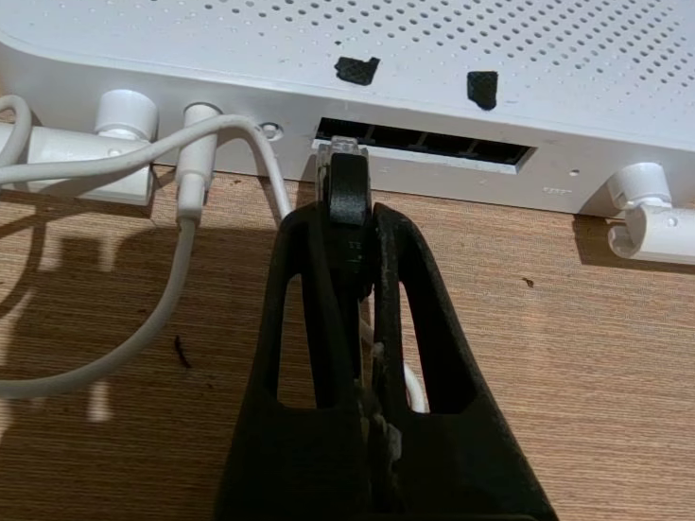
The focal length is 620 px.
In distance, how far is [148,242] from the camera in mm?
155

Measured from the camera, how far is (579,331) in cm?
17.1

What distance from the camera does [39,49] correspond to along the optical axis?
0.132 metres

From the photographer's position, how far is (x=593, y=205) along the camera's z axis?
18.8 centimetres

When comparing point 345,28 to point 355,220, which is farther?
point 345,28

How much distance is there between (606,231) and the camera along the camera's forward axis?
0.193 m

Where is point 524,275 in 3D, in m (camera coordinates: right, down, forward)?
(0.048, 0.005, 0.176)

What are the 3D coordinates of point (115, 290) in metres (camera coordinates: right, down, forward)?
(-0.057, 0.008, 0.147)

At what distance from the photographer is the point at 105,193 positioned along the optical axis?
0.135m

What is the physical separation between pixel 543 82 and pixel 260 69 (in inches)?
2.92

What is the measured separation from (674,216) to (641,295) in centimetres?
2.7

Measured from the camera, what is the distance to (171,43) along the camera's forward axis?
141 millimetres

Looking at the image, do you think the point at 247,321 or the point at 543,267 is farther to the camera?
the point at 543,267

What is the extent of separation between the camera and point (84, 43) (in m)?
0.136

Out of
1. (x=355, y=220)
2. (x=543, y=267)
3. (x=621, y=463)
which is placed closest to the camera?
(x=355, y=220)

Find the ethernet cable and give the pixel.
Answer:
[346,187]

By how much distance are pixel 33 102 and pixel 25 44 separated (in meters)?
0.016

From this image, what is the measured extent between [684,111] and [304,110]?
0.104 meters
